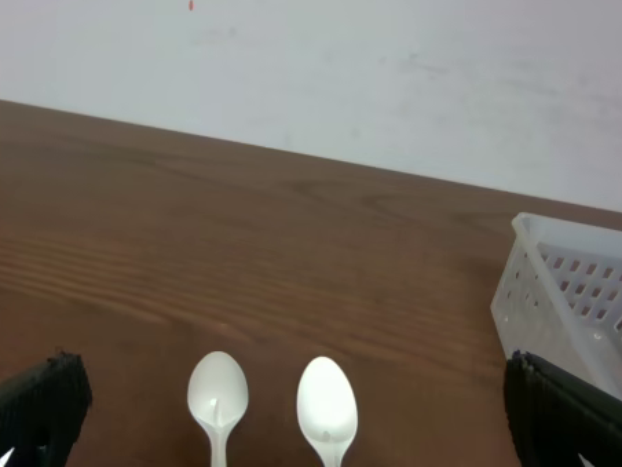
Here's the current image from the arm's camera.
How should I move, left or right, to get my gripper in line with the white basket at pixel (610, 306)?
Pretty sure it's right.

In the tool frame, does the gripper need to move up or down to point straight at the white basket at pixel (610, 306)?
The gripper should go down.

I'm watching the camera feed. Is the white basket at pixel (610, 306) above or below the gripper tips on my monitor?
The white basket at pixel (610, 306) appears above the gripper tips in the camera image.

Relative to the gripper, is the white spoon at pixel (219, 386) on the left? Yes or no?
yes

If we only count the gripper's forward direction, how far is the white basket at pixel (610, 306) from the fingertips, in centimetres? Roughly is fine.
Roughly 24 cm ahead of the tips.

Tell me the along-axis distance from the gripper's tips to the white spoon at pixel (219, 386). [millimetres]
Around 134 mm to go.

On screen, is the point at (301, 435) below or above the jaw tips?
In the frame, the point at (301, 435) is below the jaw tips.

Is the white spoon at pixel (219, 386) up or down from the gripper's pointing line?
Move the gripper down.

